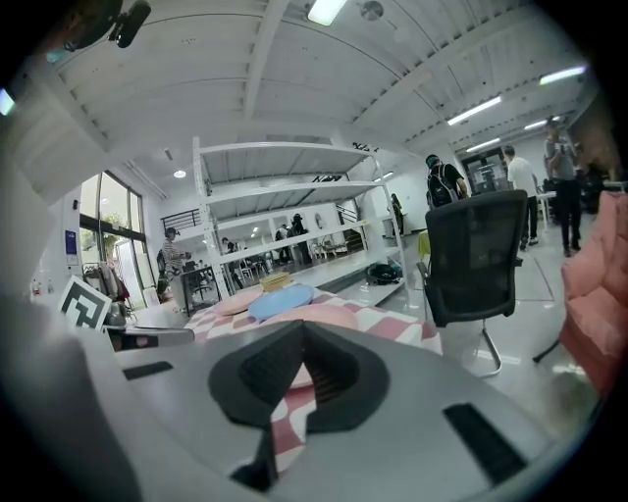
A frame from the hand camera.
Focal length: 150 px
Camera-to-spot at pixel [220, 199] range? 0.90 m from the camera.
Camera-to-spot at pixel [275, 156] range? 1.28 m from the camera.
Camera-to-spot at pixel [277, 315] range? 0.38 m from the camera.
Camera-to-spot at pixel [385, 303] range? 1.57 m from the camera.
Camera-to-spot at pixel [340, 122] range? 2.14 m from the camera.
Camera-to-spot at pixel [253, 262] range? 4.71 m from the camera.
